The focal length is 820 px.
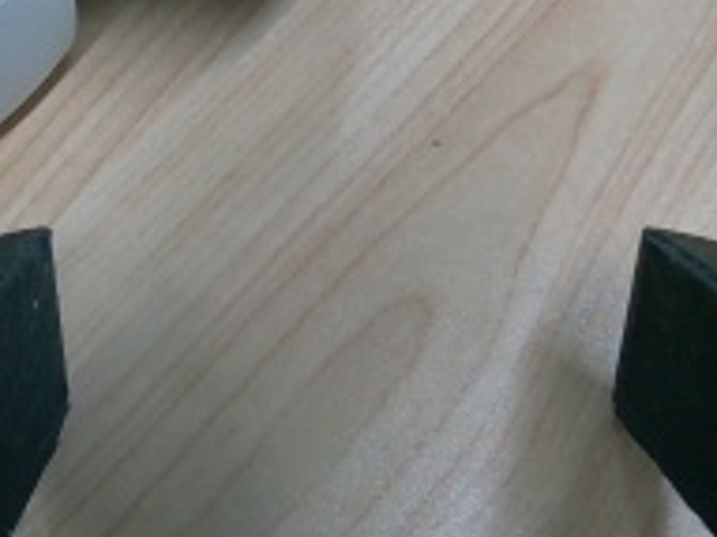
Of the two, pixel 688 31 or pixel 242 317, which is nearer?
pixel 242 317

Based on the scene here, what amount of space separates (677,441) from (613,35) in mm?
78

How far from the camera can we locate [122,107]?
122mm

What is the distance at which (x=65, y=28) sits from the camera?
0.115m

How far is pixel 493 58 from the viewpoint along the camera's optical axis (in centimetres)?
13.2

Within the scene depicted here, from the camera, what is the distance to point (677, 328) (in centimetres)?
8.2

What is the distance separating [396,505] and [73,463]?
0.130 ft

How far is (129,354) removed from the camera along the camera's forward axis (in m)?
0.104

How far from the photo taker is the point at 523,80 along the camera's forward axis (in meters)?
0.131

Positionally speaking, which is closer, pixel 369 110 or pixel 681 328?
pixel 681 328

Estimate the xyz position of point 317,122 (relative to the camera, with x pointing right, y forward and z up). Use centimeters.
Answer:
(-0.7, 12.4, 2.2)

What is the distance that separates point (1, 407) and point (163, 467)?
26 millimetres

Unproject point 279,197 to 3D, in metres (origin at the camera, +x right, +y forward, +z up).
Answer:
(-0.012, 0.117, 0.010)

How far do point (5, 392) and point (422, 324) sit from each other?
2.13 inches

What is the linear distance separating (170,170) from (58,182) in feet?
0.053

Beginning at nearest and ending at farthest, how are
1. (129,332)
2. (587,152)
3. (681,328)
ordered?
(681,328) < (129,332) < (587,152)

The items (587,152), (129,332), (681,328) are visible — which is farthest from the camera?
(587,152)

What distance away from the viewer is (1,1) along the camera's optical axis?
0.099 metres

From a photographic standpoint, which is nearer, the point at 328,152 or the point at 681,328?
the point at 681,328

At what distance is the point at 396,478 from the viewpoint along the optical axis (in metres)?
0.099

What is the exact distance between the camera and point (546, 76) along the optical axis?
132mm

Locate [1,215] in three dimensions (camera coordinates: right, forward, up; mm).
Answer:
(-50, 111, 7)

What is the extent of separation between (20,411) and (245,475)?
1.15 inches
